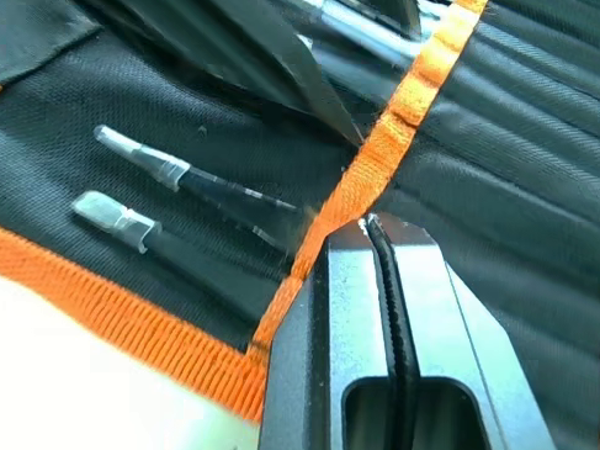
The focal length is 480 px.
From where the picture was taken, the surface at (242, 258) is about 10.3 cm away.
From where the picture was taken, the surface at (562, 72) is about 13.0 cm away.
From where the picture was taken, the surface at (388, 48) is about 13.0 cm away.
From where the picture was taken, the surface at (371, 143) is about 11.6 cm away.
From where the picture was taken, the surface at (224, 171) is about 11.2 cm away.
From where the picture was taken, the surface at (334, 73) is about 12.6 cm away.
